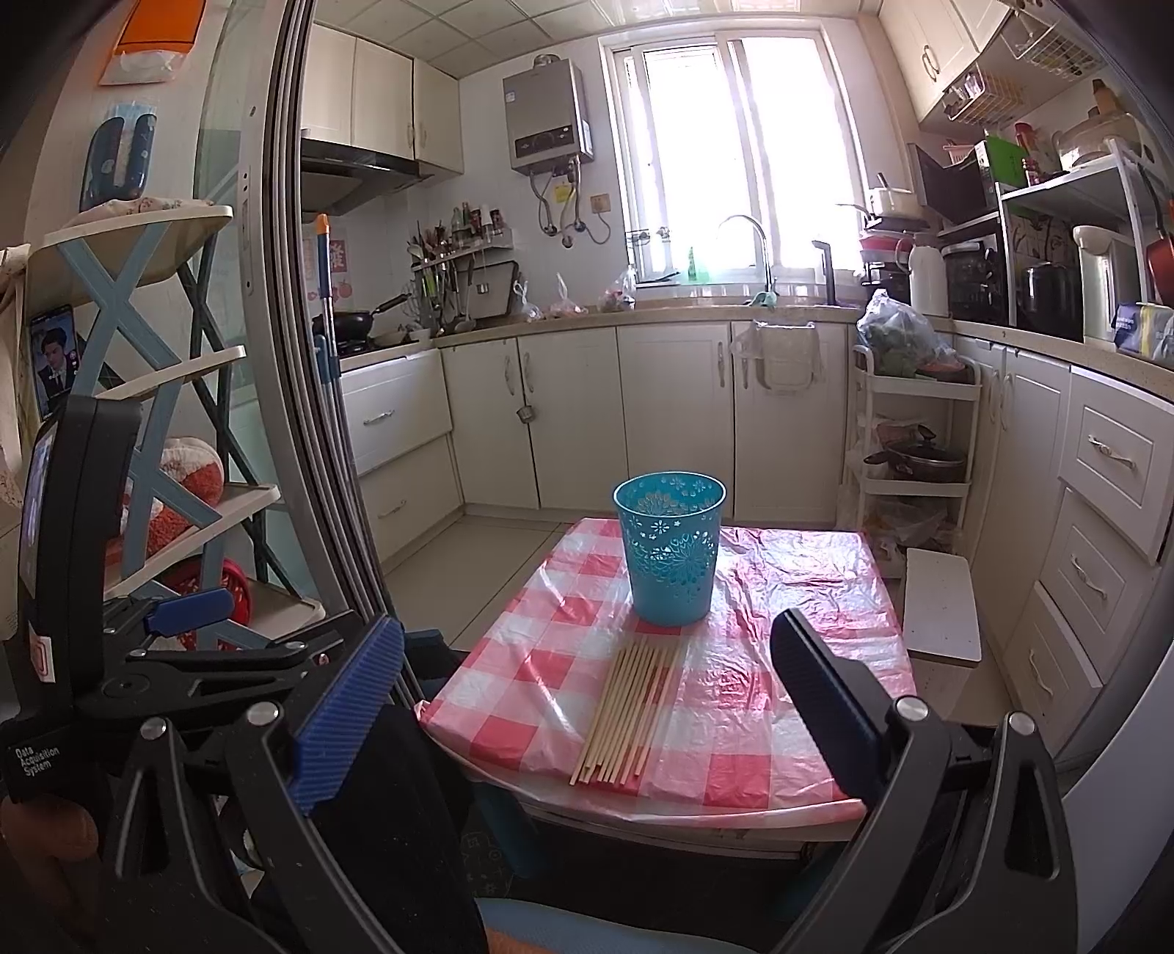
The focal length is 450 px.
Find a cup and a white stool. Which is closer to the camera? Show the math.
Cup: at (669, 547), depth ≈ 47.1 cm
White stool: at (939, 605), depth ≈ 65.3 cm
Compare the depths: 47.1 < 65.3
Answer: cup
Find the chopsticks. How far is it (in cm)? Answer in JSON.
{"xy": [626, 707], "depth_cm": 40.7}
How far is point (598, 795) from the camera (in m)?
0.32
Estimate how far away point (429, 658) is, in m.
0.84
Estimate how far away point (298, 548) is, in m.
0.64
